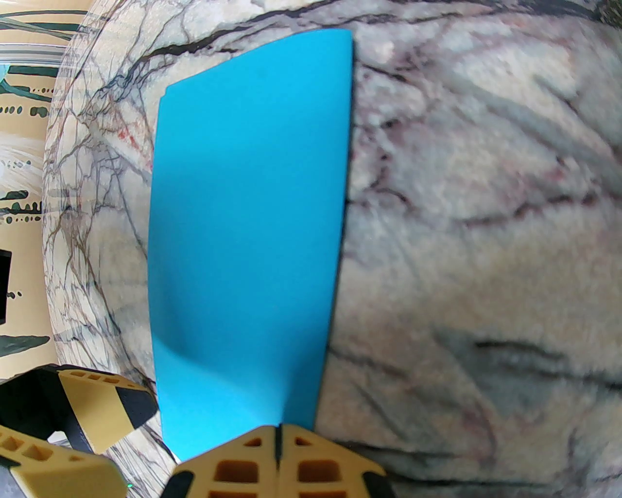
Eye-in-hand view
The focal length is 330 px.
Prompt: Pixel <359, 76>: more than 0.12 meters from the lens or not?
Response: No.

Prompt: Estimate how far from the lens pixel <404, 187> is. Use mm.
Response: Pixel <404, 187> sits about 65 millimeters away.

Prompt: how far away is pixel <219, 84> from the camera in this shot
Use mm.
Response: I'd estimate 100 millimeters.

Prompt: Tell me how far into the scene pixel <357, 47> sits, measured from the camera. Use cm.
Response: Depth: 7 centimeters.

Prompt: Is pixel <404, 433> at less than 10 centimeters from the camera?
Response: Yes.

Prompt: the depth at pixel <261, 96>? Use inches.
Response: The depth is 3 inches.

